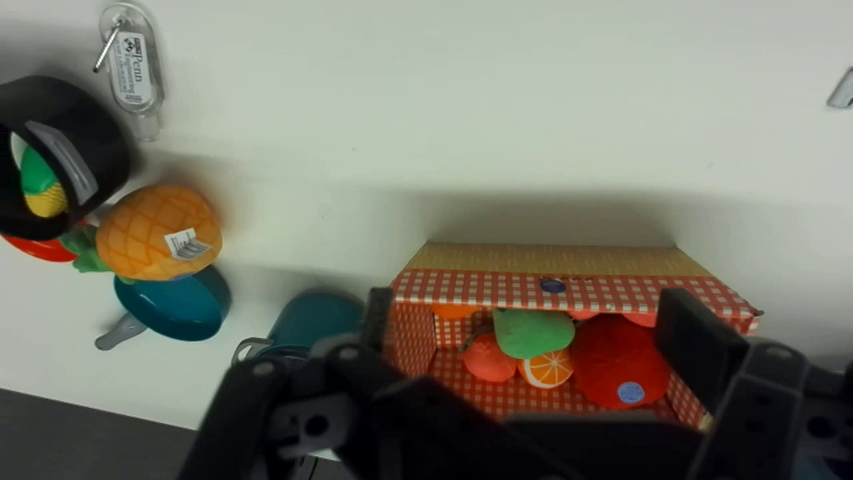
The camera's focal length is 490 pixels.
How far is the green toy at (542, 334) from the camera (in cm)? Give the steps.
Physical size ~ 6.5 cm
Edge pixels: (495, 333), (573, 336)
Apparent size = sqrt((573 - 495)**2 + (336 - 333)**2) = 78 px
Distance = focal length * physical size / apparent size = 490 * 6.5 / 78 = 40.8 cm
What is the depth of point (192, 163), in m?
0.43
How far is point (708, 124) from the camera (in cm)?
35.1
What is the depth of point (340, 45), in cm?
35.5
